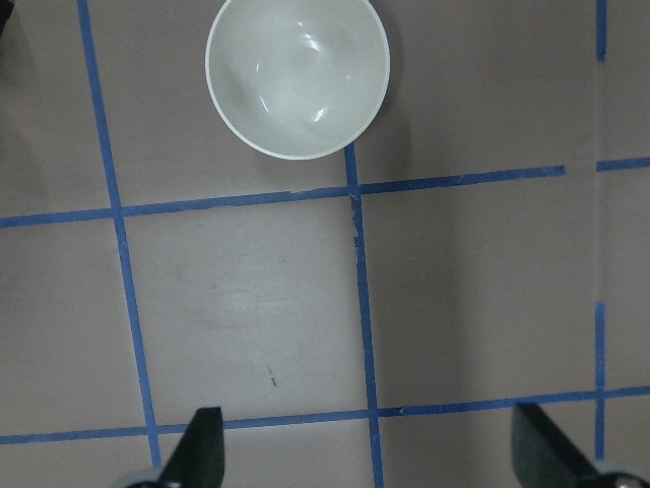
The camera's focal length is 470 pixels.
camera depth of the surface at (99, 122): 46.2cm.
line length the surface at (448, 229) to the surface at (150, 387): 35.6cm.
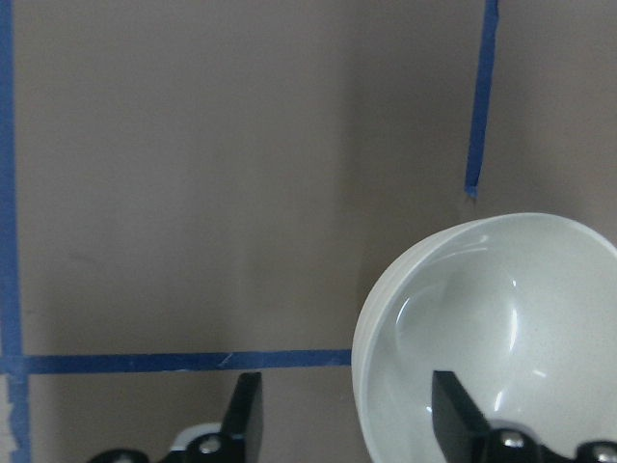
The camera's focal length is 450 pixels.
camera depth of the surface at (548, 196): 27.4cm.
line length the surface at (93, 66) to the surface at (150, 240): 8.7cm.
